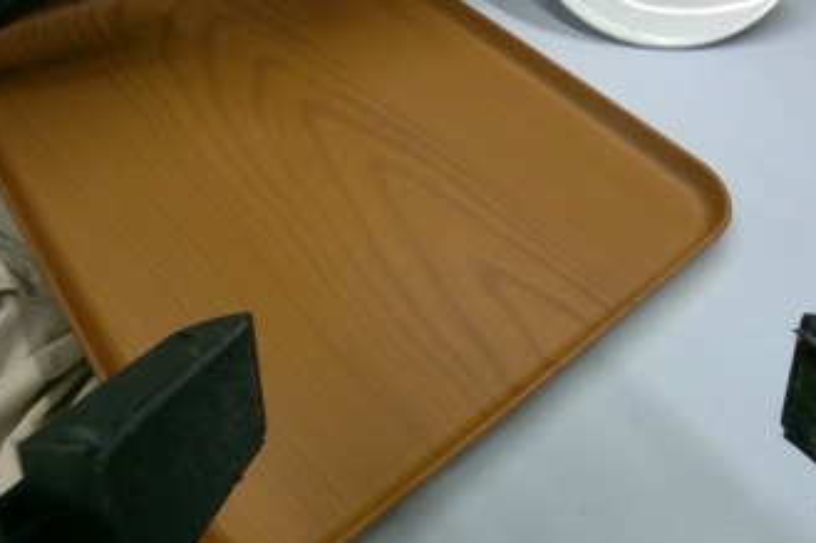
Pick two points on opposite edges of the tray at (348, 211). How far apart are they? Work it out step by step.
Physical span: about 26.7 cm
Edges: (80, 341), (562, 69)
Span in pixels = sqrt((562 - 80)^2 + (341 - 69)^2) = 553 px
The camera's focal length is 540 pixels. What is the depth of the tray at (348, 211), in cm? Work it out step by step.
Distance from the camera = focal length * physical span / span in pixels = 540 * 26.7 / 553 = 26.1 cm
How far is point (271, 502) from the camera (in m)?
0.179
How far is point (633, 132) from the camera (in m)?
0.283
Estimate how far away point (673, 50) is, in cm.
34.6
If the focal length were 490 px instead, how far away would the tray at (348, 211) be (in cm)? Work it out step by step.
Distance from the camera = focal length * physical span / span in pixels = 490 * 26.7 / 553 = 23.7 cm
